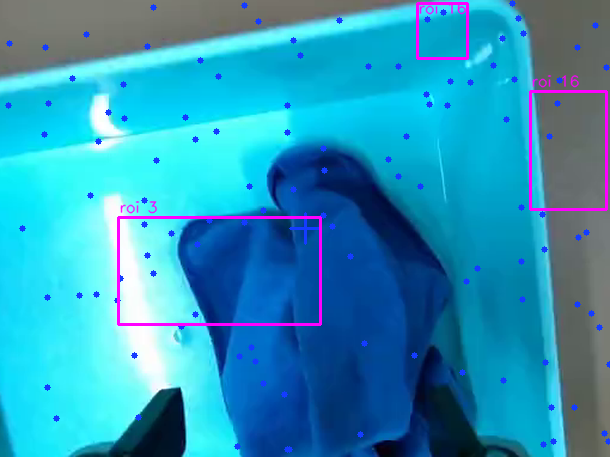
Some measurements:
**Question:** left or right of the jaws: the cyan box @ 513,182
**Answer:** right

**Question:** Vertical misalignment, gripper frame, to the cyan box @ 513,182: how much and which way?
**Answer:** 71 millimetres up

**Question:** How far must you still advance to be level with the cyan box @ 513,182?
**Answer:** 9 millimetres

